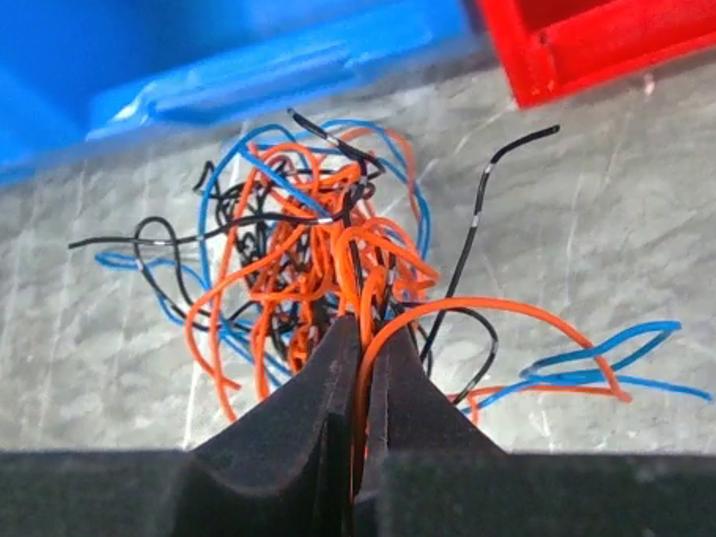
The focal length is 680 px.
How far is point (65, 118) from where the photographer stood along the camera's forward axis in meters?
0.239

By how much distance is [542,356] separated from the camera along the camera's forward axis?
264 mm

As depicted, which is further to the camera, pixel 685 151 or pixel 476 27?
pixel 685 151

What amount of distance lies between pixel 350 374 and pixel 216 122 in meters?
0.172

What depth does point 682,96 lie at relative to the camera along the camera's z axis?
23.7 centimetres

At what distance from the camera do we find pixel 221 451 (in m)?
0.079

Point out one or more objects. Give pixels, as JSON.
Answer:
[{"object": "cables", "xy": [307, 249]}]

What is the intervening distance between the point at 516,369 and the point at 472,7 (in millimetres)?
137

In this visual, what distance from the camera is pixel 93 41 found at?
0.253 m

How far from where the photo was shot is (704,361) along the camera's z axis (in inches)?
9.66

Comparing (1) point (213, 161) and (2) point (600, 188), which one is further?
(1) point (213, 161)

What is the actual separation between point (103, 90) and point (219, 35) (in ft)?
0.191

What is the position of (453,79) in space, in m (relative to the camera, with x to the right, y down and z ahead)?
(0.037, -0.073, 0.261)

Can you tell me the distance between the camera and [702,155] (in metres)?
0.237

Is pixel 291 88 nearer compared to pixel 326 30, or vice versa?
pixel 326 30

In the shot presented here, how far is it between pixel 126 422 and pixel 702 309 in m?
0.255

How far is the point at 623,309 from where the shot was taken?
25.2cm

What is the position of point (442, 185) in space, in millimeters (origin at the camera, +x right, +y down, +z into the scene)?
(34, -33, 267)
